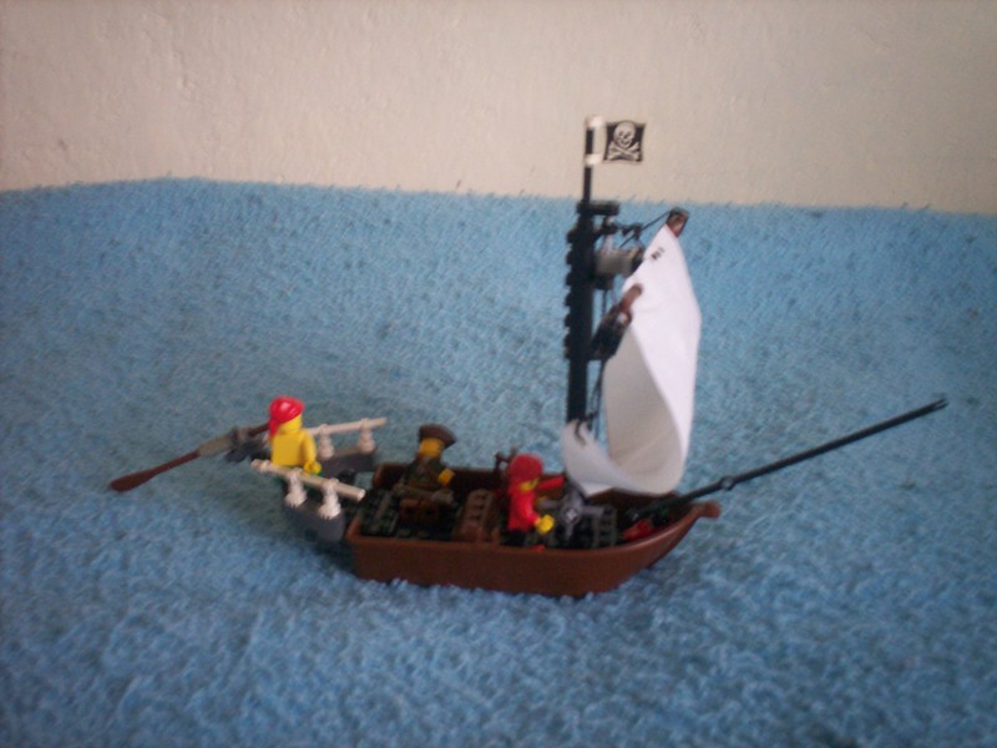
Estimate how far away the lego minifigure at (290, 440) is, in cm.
41.1
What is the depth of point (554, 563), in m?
0.401
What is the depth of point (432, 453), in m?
0.409
